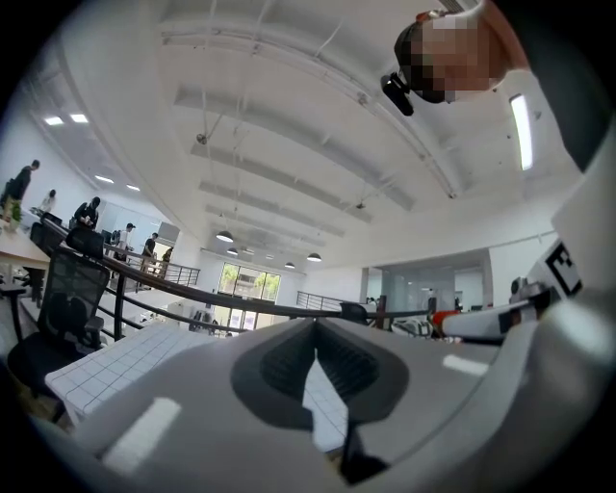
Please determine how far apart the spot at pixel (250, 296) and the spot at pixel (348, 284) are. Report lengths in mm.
4256 mm or so.
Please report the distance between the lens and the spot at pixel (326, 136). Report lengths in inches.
Roughly 86.6 in from the viewpoint.
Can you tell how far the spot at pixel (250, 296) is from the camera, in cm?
602.6 cm or so.
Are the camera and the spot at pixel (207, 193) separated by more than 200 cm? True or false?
True
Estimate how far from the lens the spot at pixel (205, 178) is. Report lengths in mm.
Estimated at 3703 mm.
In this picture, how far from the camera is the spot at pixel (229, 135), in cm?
Roughly 237.1 cm from the viewpoint.
